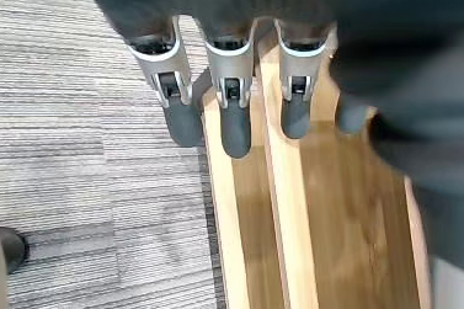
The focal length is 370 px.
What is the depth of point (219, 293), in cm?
61.2
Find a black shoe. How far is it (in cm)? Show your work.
Position in the image: (14, 243)
Opposite edges: (9, 228), (19, 265)
Size in the image = √((19 - 9)² + (265 - 228)²) = 38 px
Physical size ≈ 4.8 cm
Distance from the camera = focal length · physical size / size in the image = 370 · 4.8 / 38 = 46.7 cm
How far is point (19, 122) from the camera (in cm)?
50.2
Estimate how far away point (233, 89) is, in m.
0.147
